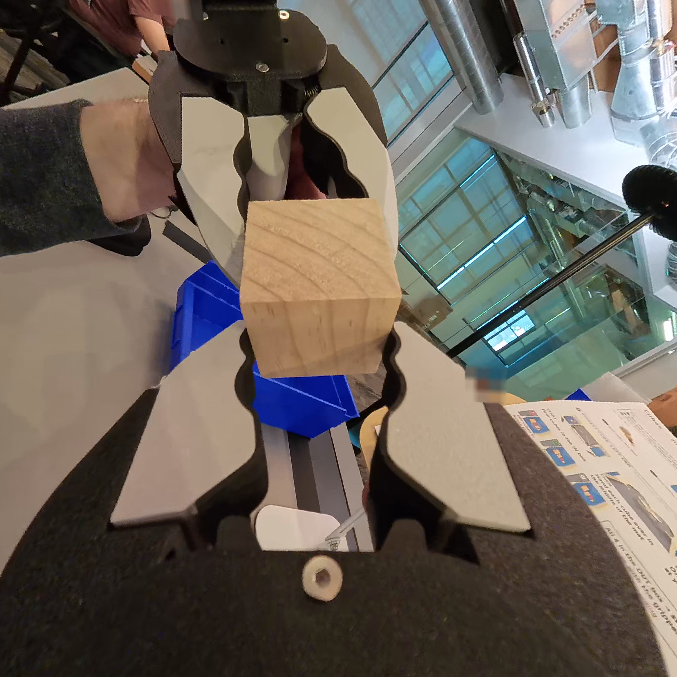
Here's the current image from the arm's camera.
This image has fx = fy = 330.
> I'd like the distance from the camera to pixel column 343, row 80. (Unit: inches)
6.6 in
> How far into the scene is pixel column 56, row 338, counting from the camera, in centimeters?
34.7 cm
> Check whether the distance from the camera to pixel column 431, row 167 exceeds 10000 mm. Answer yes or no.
no
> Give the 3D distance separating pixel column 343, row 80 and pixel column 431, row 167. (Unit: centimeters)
569.4 cm
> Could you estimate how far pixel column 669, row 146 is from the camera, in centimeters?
252.7 cm
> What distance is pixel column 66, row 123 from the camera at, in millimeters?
214 mm
